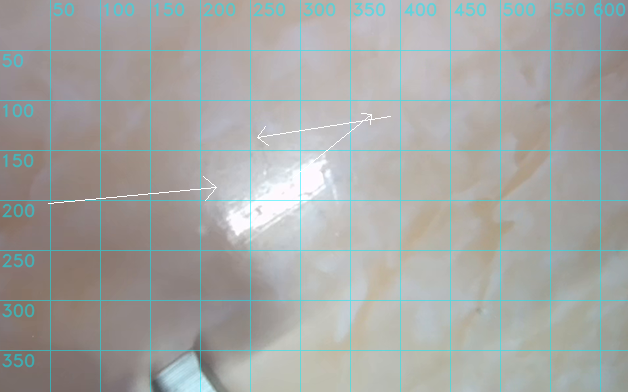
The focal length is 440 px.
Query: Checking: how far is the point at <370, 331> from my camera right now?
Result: Approximately 130 mm.
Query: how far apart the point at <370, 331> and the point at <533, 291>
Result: Best guess: 62 mm.
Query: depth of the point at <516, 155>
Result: About 134 mm from the camera.
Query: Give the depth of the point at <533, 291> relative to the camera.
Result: Around 159 mm.
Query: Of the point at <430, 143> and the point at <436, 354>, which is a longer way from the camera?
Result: The point at <436, 354> sits farther back.
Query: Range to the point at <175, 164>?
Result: About 87 mm from the camera.
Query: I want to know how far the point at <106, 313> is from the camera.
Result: About 90 mm from the camera.
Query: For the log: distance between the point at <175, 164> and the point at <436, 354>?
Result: About 102 mm.
